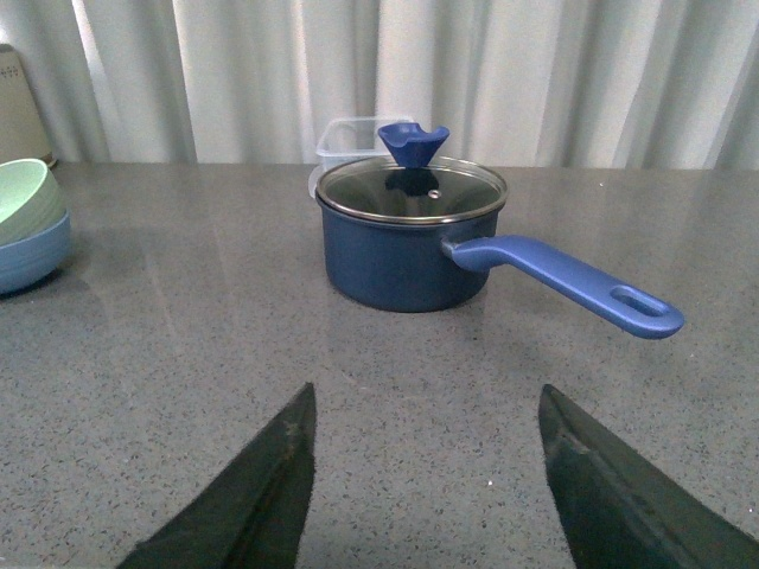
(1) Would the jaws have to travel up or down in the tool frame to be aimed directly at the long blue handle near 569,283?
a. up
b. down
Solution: b
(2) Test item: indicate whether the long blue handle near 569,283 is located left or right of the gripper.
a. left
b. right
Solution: b
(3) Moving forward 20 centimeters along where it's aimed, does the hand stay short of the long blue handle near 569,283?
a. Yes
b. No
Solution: b
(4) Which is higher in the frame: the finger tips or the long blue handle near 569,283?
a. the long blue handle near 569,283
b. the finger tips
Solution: a
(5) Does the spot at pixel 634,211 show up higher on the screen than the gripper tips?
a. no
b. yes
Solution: b
